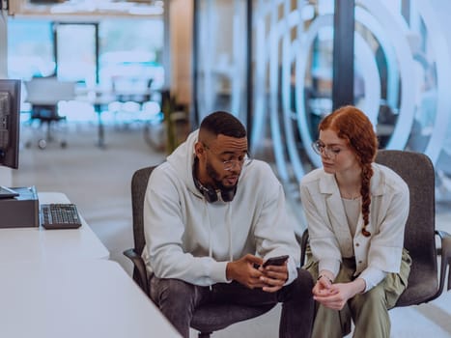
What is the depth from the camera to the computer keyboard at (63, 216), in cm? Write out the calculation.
Edges: (40, 217), (80, 217)
Real span across the line of sight ≈ 15.1 cm
Apparent span = 80 - 40 = 40 px
Focal length ≈ 750 px
Distance = focal length * real span / apparent span = 750 * 15.1 / 40 = 283.1 cm
